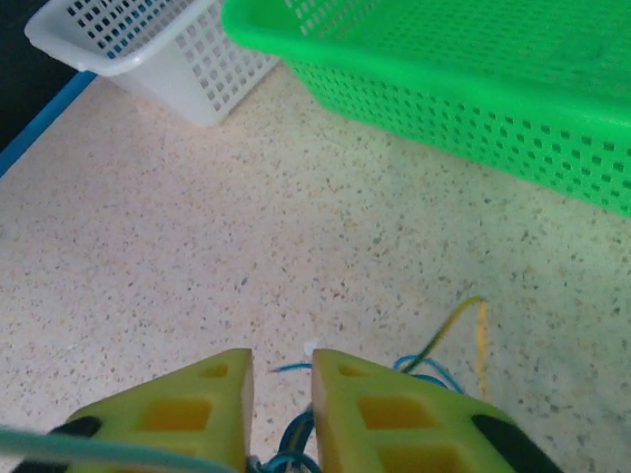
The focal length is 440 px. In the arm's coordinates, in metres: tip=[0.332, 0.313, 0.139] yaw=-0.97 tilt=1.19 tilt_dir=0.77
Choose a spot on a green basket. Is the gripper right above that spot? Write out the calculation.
Green basket: pixel (481, 49)
Going straight down, the gripper lands at: (400, 468)
Error right in the picture ~ 0.101 m
Error up in the picture ~ 0.238 m
Picture right, in the arm's axes = (cos(yaw), sin(yaw)) = (cos(-0.97), sin(-0.97)) = (0.565, -0.825)
Picture up, in the arm's axes = (-sin(yaw), cos(yaw)) = (0.825, 0.565)
Move = error right * picture right + error up * picture up = 0.101 * (0.565, -0.825) + 0.238 * (0.825, 0.565) = (0.253, 0.051) m
New position = tip + move = (0.332, 0.313) + (0.253, 0.051) = (0.585, 0.364) m
Distance to move = sqrt(0.253**2 + 0.051**2) = 0.258 m
Lined up (within 0.02 m)? 0.258 >= 0.02, so no
